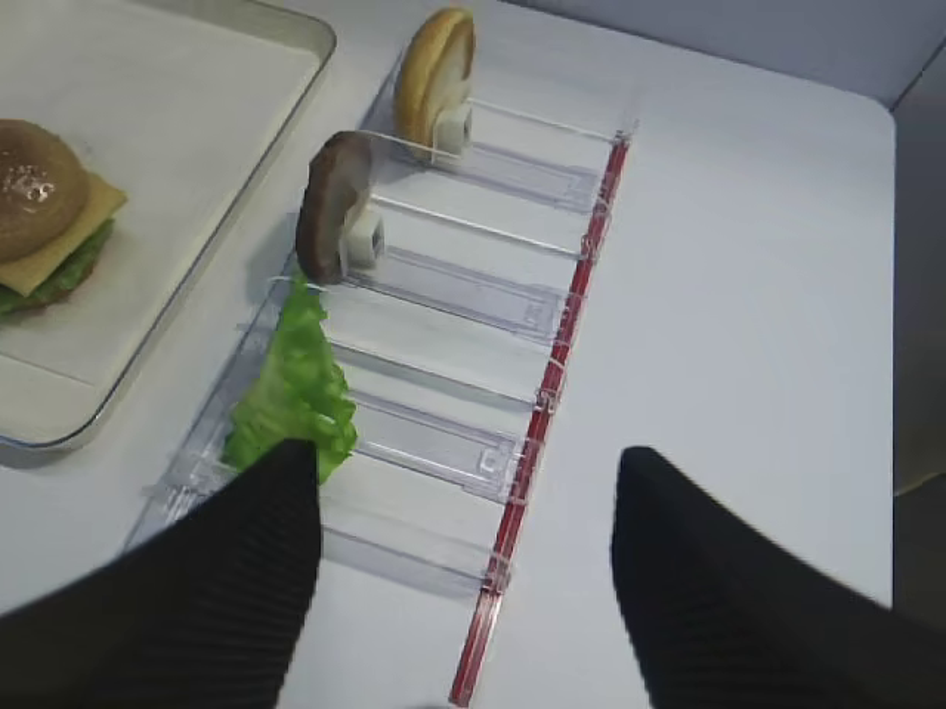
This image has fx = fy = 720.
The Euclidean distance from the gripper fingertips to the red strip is 27.1 cm.
